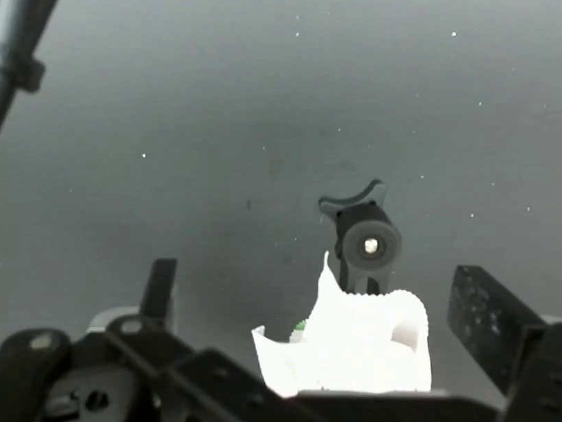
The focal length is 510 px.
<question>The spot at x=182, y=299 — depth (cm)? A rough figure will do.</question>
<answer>49 cm.</answer>
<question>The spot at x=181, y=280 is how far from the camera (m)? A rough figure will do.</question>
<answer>0.48 m.</answer>
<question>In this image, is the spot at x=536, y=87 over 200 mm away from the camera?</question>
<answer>Yep.</answer>
